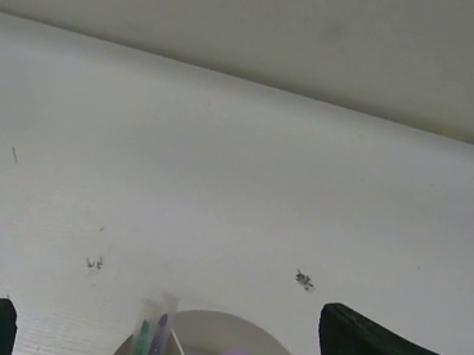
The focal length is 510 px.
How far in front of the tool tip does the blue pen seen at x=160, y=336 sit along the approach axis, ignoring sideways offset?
8.1 cm
